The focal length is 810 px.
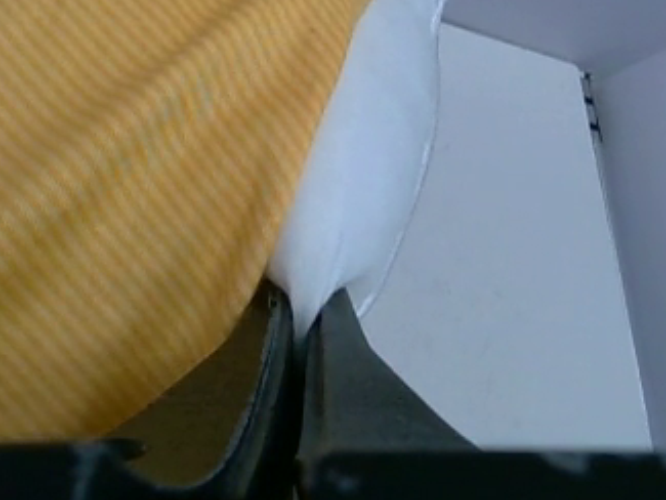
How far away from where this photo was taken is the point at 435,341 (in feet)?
1.925

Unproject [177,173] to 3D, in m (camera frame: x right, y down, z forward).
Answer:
(-0.029, -0.015, 0.150)

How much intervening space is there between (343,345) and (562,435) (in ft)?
1.924

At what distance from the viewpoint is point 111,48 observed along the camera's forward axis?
15.5cm

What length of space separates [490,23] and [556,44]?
8.2cm

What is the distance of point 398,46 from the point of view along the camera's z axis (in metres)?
0.171

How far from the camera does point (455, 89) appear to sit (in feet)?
2.203

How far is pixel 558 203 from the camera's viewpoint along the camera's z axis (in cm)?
72.2

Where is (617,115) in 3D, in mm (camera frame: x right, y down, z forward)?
(289, -137, 806)

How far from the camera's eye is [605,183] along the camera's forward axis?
81.2cm

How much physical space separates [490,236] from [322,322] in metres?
0.551

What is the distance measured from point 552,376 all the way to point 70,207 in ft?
1.875

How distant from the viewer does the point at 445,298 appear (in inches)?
23.80

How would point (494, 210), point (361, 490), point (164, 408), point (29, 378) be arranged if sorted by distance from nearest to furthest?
point (361, 490) < point (164, 408) < point (29, 378) < point (494, 210)

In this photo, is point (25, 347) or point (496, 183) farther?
point (496, 183)

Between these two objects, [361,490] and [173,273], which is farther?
[173,273]

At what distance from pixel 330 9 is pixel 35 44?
5.9cm

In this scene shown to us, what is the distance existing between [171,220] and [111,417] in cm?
3.6

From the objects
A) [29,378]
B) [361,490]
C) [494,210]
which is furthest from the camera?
[494,210]

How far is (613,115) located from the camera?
80.9cm

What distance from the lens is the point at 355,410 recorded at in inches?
3.37

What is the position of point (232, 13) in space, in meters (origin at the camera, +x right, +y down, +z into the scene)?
(-0.020, -0.047, 0.159)

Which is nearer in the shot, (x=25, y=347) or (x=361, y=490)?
(x=361, y=490)
